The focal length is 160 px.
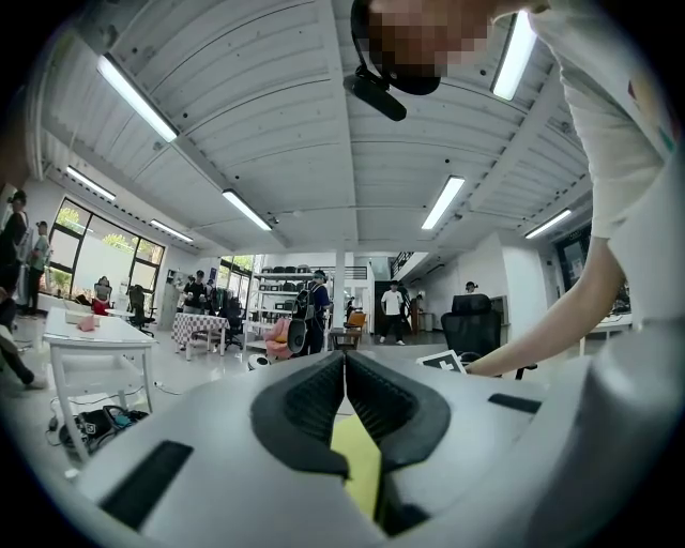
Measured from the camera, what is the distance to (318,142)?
5.100ft

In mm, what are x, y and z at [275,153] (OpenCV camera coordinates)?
(-823, -1480, 1658)

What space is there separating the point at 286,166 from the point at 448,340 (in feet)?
8.63

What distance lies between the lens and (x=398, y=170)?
6.217 ft

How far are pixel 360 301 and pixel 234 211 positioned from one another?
13.652ft

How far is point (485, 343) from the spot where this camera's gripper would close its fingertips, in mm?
1461

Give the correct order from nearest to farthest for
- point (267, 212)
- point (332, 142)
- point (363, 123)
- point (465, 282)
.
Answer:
point (363, 123) < point (332, 142) < point (267, 212) < point (465, 282)

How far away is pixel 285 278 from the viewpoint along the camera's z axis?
3.73 metres

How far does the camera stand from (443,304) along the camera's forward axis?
14.933ft

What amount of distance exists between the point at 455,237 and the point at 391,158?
267.3 cm

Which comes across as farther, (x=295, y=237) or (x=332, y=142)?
(x=295, y=237)

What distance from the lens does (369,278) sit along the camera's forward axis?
5066 millimetres

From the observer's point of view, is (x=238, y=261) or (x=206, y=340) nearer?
(x=206, y=340)

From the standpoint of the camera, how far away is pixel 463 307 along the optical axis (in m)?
1.15

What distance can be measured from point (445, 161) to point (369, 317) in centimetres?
433.3

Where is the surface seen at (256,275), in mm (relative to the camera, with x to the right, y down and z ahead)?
(-2150, 68, 3789)

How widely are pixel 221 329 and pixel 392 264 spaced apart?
5.12m

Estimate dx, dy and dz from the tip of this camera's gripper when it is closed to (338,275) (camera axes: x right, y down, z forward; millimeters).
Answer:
(-90, 11, 3752)

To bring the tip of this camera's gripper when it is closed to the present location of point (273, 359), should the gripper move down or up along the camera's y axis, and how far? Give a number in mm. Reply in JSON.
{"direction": "down", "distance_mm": 1649}

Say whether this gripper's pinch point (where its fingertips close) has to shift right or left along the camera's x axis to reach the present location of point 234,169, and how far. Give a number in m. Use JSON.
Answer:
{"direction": "left", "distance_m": 1.514}

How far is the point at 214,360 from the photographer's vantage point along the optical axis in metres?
2.19

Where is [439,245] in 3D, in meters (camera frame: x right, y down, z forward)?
(2.414, -0.680, 3.655)

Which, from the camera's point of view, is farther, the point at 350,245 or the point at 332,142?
the point at 350,245

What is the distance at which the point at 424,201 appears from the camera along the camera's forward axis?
2.45 m

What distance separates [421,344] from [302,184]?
3988 millimetres

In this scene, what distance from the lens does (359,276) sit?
5.19 m

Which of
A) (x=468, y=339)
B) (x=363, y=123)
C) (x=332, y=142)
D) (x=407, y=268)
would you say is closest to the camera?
(x=468, y=339)
